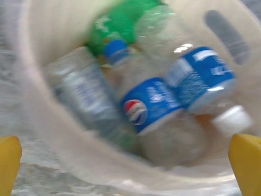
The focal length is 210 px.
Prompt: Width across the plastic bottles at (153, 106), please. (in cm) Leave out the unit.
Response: 5.1

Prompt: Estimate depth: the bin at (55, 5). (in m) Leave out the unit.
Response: 0.228

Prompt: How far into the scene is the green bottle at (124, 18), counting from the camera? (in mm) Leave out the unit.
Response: 285

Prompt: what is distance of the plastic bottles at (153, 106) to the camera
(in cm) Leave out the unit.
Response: 20.6

